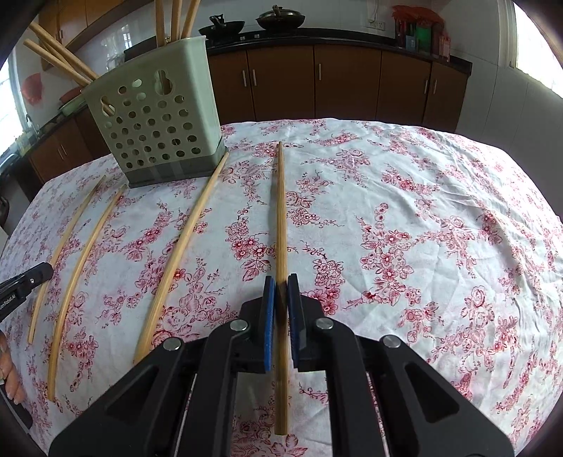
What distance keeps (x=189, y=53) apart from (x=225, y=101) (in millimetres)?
1238

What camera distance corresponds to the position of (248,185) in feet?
0.66

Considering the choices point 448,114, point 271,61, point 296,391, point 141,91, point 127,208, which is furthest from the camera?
point 448,114

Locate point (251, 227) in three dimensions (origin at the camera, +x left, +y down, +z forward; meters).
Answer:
(0.022, -0.001, 0.165)

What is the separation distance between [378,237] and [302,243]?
2.27 inches

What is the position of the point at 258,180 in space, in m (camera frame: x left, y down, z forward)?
(0.022, -0.046, 0.203)

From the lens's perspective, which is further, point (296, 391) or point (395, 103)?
point (395, 103)

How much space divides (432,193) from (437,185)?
0.02 meters

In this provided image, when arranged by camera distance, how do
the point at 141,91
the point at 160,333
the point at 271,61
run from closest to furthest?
the point at 160,333
the point at 141,91
the point at 271,61

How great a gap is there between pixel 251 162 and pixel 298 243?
11.7cm

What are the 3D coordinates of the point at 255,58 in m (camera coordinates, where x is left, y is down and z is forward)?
(0.144, -0.958, 0.946)

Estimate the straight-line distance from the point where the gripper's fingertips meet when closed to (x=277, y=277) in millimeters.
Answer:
8

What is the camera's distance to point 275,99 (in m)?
1.15

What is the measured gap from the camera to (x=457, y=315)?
101 millimetres

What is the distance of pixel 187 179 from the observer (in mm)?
217

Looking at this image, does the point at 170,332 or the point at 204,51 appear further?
the point at 204,51

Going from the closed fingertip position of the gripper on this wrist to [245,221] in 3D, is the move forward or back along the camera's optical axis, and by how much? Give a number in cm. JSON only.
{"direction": "forward", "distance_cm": 4.1}

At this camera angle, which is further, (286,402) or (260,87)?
(260,87)

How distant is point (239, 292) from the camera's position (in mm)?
130

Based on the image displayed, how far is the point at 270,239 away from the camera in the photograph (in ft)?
0.51

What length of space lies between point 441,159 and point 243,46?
1.21 m

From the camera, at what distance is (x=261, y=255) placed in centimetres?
14.7

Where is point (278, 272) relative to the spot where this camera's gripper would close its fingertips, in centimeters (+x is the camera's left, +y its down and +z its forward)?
(0.2, -0.9, 0.6)

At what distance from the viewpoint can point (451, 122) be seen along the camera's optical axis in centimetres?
112.3

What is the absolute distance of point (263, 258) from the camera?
0.15 metres

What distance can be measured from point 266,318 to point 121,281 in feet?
0.44

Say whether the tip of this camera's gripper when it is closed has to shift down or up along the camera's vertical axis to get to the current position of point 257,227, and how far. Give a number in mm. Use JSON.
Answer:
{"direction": "up", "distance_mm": 37}
